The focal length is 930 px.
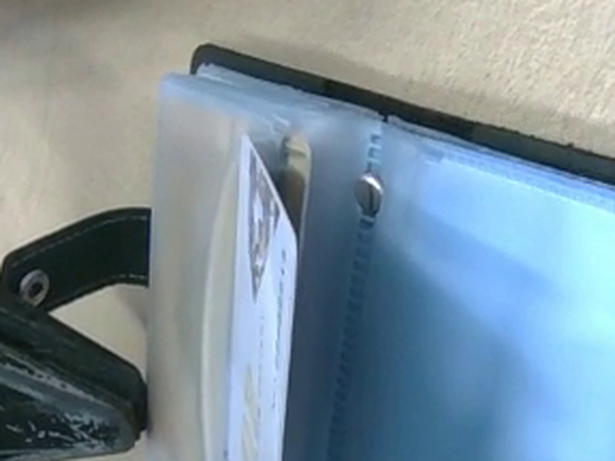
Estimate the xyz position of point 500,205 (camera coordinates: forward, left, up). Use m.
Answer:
(0.134, -0.027, 0.003)

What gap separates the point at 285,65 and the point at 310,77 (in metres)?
0.012

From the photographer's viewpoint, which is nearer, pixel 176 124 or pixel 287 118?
pixel 287 118

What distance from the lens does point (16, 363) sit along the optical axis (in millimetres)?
197

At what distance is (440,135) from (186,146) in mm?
62

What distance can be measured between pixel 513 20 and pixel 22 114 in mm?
239

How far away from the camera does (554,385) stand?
0.413 ft

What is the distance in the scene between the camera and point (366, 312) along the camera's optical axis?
0.527 ft

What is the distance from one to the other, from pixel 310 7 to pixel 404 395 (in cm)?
8.1

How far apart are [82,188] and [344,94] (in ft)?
0.454

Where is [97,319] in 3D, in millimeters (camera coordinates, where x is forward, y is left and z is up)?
(285, 65, -28)

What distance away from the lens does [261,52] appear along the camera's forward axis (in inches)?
8.02

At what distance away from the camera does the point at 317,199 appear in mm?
160

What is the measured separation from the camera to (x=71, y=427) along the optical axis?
8.07 inches

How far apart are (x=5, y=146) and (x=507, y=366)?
0.901ft

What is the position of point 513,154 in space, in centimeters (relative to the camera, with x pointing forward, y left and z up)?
(14.1, -3.1, 1.1)

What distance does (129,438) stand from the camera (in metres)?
0.207

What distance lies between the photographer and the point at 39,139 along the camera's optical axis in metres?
0.324

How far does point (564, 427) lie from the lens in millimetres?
124
